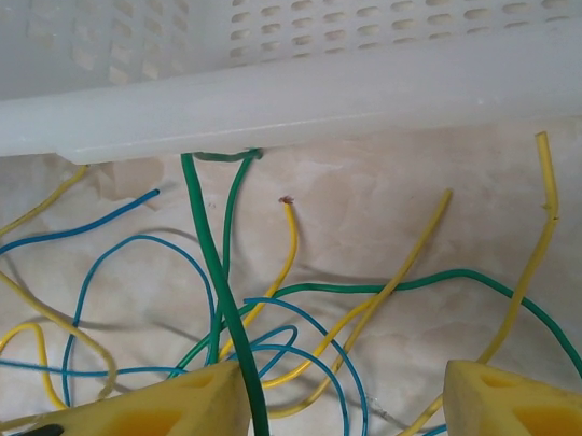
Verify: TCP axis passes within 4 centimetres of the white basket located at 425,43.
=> No.
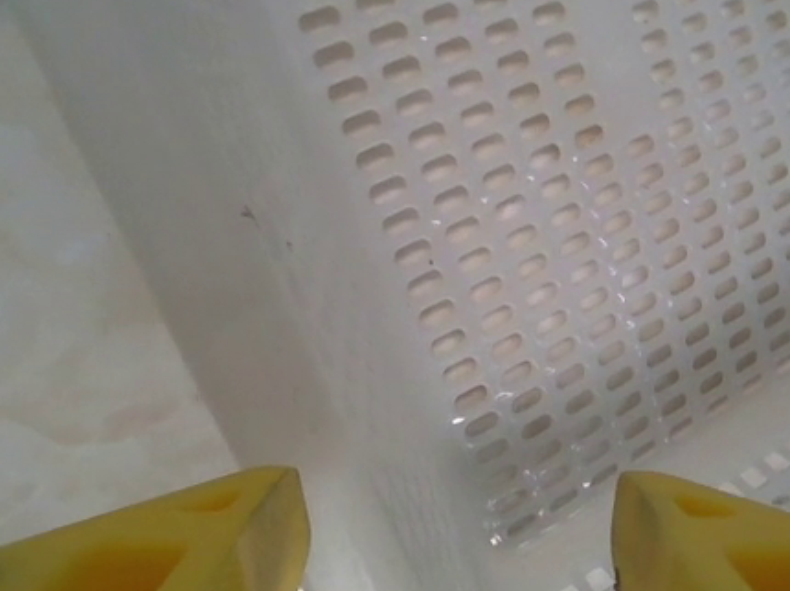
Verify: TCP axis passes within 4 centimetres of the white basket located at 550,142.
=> Yes.
